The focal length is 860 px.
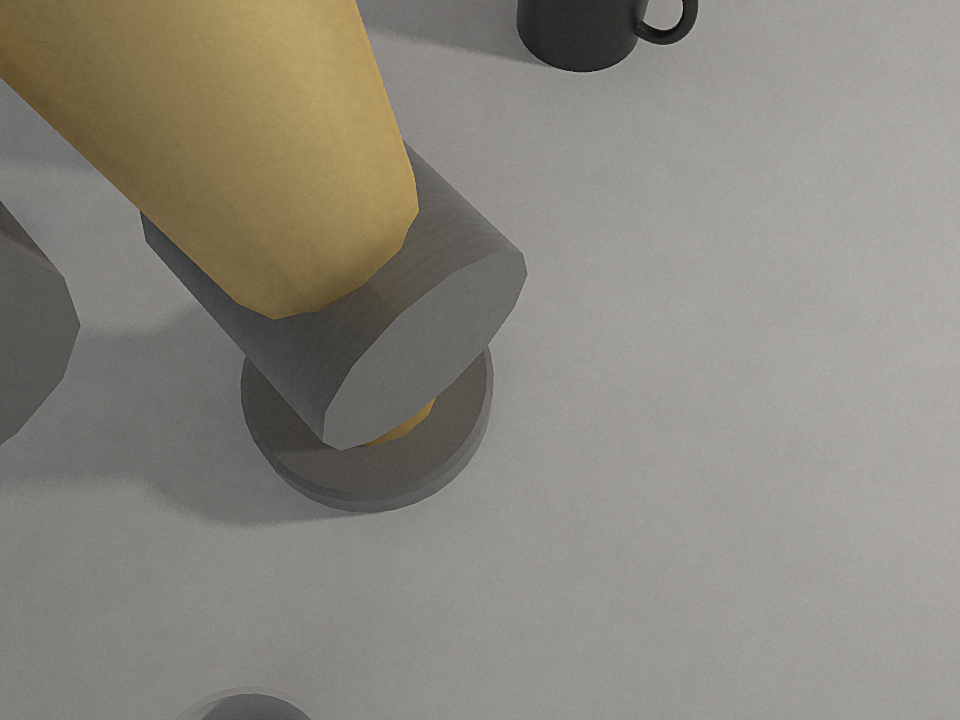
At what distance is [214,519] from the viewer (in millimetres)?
483

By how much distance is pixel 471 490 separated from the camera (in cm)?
49.3

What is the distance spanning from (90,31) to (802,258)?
488mm

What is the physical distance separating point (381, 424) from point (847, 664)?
29.1cm

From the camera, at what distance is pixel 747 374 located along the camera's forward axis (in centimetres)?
52.4

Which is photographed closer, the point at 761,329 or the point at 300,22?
the point at 300,22

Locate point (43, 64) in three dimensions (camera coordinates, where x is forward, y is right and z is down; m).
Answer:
(0.165, -0.084, -0.057)

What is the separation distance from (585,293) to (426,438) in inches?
5.83

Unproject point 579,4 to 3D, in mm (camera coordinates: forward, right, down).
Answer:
(553, 64, -228)

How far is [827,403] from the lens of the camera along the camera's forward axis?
1.701ft

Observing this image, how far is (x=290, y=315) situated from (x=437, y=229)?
61 millimetres

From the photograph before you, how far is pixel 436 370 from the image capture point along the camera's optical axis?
1.195 feet

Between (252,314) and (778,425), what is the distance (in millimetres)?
331

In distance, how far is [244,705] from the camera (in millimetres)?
385

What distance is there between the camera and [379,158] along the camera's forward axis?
25.6 centimetres

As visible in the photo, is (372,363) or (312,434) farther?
(312,434)

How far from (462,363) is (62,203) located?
332 mm

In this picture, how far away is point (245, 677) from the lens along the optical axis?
45.1 cm

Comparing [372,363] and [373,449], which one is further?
[373,449]

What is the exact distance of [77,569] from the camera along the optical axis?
47.0 centimetres

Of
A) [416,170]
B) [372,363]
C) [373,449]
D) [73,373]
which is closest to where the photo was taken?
[372,363]

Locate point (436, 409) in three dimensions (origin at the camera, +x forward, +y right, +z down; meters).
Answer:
(0.474, -0.024, 0.027)

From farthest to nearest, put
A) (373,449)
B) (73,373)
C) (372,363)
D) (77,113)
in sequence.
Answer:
(73,373)
(373,449)
(372,363)
(77,113)
